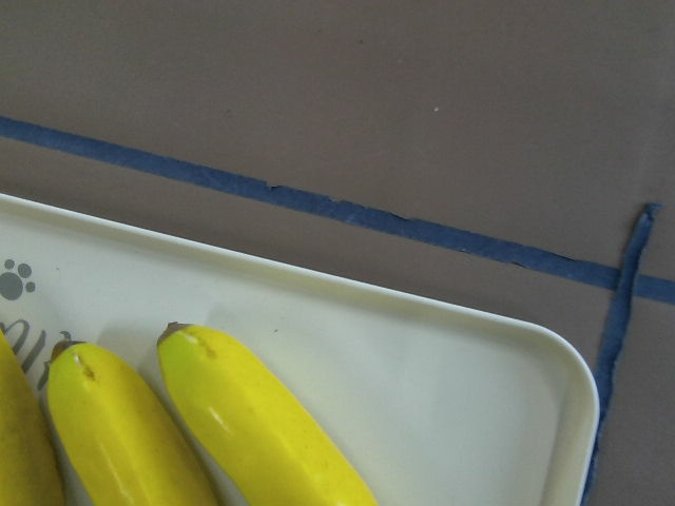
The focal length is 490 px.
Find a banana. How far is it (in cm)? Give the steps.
Position in the image: (247, 419)
Opposite edges: (216, 460), (294, 396)
Apparent size = √((294 - 216)² + (460 - 396)²) = 101 px
Real size ≈ 3.9 cm
Distance = focal length · real size / apparent size = 490 · 3.9 / 101 = 18.9 cm
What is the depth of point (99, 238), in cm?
23.3
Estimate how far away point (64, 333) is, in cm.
23.0
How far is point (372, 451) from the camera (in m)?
0.213
